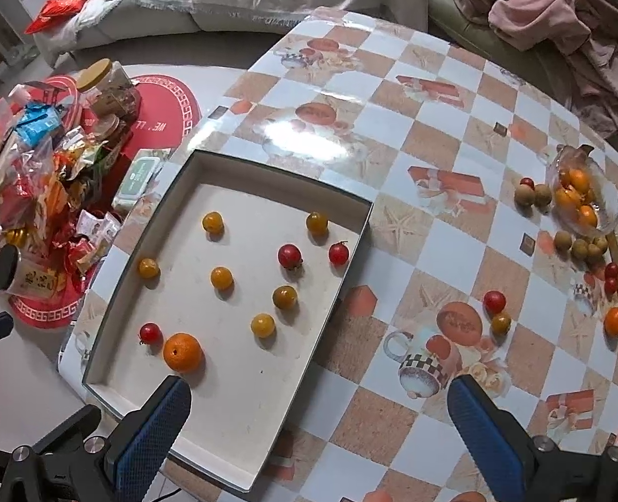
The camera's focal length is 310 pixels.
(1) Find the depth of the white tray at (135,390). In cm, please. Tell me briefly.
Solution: The white tray at (135,390) is at a depth of 26cm.
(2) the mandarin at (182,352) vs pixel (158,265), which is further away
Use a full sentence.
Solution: Out of the mandarin at (182,352) and pixel (158,265), the one further from the camera is pixel (158,265).
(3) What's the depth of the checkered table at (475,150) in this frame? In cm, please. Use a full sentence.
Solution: In camera coordinates, the checkered table at (475,150) has a depth of 34cm.
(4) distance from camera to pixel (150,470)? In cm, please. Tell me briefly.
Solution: In this image, the depth of pixel (150,470) is roughly 7cm.
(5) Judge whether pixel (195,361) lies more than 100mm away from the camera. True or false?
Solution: true
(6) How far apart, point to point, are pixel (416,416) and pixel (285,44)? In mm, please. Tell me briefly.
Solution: Measured point to point, pixel (416,416) and pixel (285,44) are 557mm apart.
